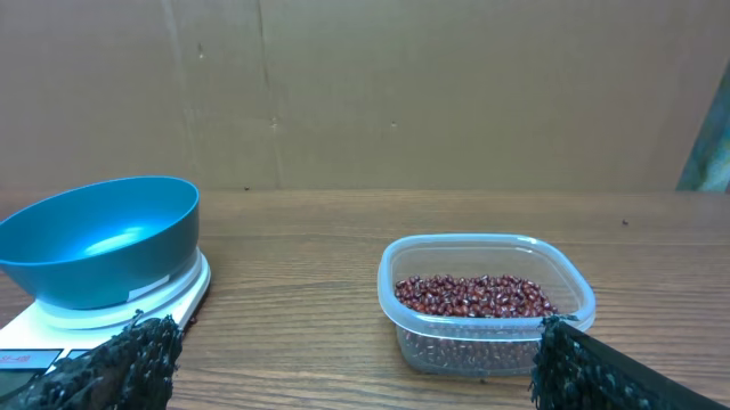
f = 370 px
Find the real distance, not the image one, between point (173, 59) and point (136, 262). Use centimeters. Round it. around 38 centimeters
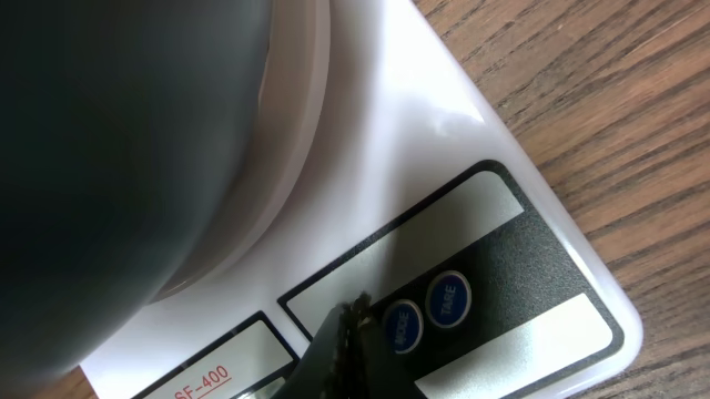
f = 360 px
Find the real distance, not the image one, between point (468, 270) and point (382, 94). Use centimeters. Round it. around 5 centimeters
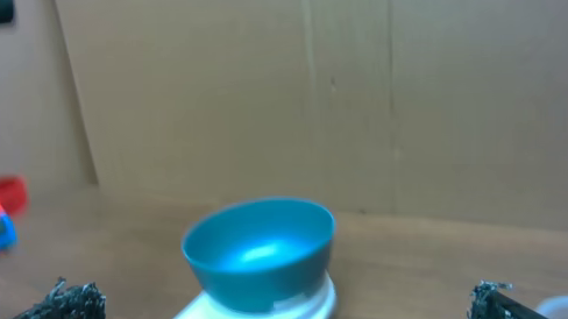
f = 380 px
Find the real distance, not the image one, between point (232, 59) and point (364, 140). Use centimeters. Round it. around 29 centimeters
